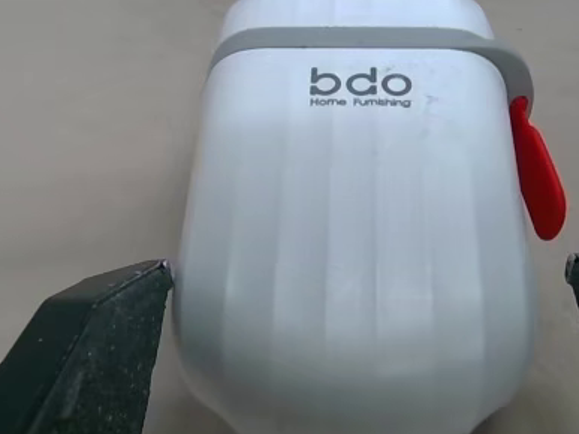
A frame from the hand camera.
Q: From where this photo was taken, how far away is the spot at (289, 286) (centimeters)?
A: 8.6 centimeters
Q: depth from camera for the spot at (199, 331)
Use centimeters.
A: 8.9 centimeters
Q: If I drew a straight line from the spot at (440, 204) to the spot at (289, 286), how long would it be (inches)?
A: 1.1 inches
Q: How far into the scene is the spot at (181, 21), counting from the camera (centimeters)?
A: 19.7 centimeters
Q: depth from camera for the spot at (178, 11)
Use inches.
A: 7.9 inches
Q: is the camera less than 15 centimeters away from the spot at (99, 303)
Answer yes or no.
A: Yes
